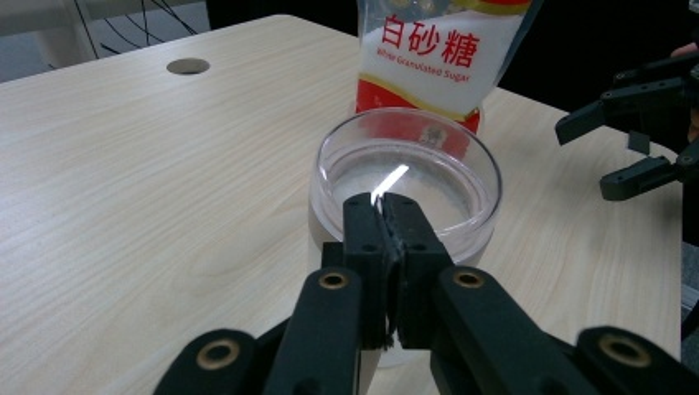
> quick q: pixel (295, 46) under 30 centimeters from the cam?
nope
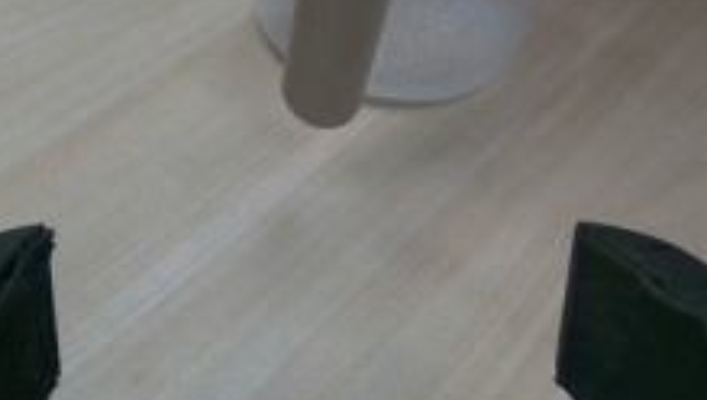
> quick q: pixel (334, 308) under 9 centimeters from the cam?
nope
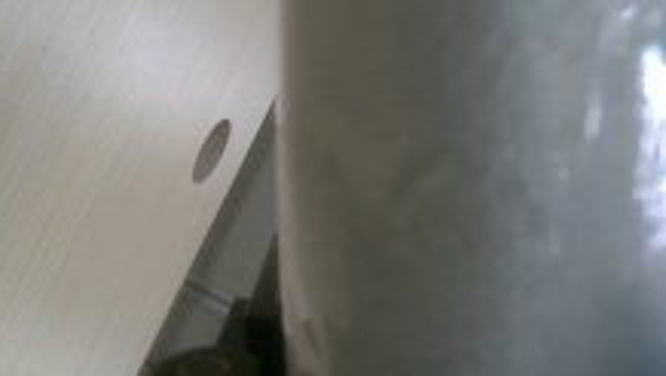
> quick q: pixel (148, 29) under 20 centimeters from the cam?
nope
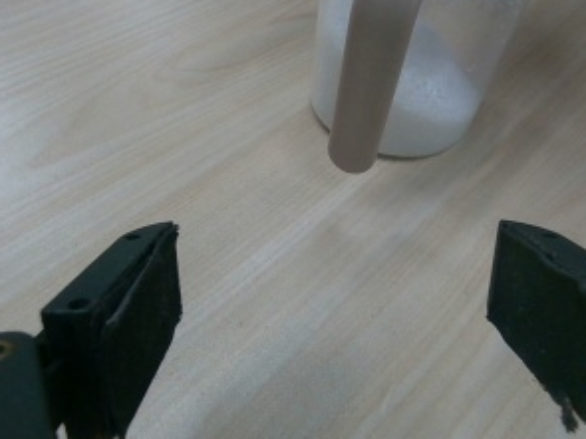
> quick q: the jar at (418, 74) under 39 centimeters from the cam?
yep
